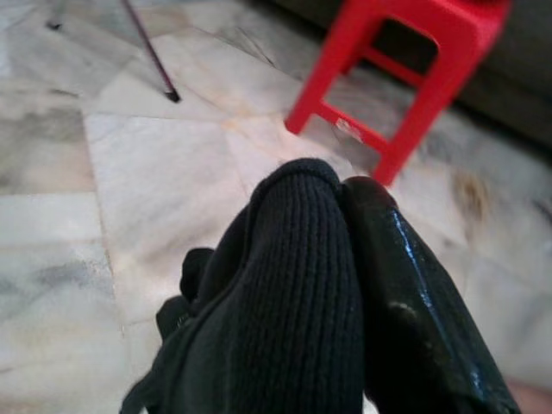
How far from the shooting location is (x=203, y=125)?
89.0 cm

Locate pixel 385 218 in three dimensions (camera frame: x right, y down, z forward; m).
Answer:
(0.022, 0.003, 0.069)

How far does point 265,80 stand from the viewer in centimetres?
101.4

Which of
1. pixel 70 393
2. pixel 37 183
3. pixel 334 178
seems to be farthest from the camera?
pixel 37 183

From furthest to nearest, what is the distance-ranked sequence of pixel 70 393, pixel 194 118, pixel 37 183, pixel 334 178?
1. pixel 194 118
2. pixel 37 183
3. pixel 70 393
4. pixel 334 178

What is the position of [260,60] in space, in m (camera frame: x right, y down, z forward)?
(-0.044, -0.433, 1.051)

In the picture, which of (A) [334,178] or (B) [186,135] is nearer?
(A) [334,178]

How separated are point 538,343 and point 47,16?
1498 millimetres

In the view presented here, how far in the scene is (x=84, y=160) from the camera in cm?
78.0

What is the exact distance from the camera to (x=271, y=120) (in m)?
0.947

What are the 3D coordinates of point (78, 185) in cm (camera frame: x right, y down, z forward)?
(-42.4, -4.0, 74.9)

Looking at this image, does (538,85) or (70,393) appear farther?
(538,85)

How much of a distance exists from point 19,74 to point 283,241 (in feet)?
3.451

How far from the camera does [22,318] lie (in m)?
0.604

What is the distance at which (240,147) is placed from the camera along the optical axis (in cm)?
88.4

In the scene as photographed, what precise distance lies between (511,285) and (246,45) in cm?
99.1

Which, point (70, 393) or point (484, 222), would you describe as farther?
point (484, 222)

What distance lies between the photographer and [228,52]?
1038 mm

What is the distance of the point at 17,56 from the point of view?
2.841 ft

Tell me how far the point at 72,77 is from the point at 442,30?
2.777 ft

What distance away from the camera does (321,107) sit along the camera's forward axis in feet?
2.771

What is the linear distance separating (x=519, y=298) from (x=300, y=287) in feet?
3.357

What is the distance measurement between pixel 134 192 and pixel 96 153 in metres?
0.140
